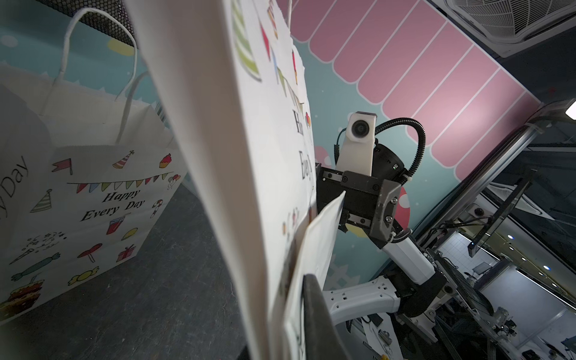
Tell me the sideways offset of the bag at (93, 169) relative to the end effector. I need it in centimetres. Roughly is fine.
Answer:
23 cm left.
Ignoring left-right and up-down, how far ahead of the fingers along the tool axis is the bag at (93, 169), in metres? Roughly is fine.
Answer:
0.15 m.
